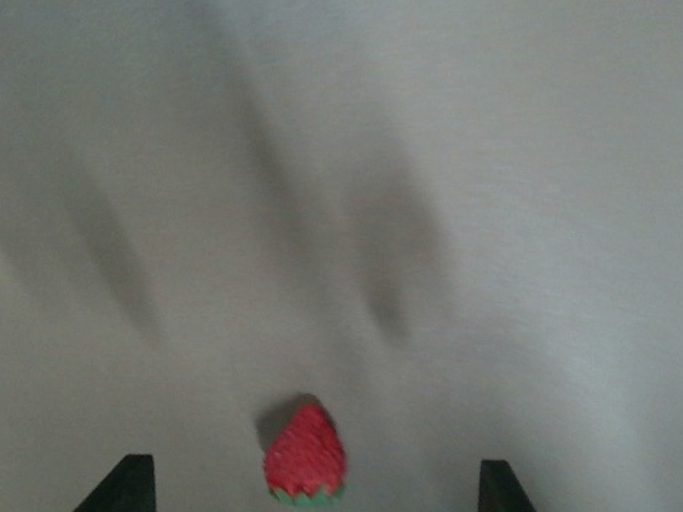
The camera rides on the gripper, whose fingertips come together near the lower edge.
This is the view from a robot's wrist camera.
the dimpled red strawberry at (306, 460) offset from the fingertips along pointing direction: 3 centimetres
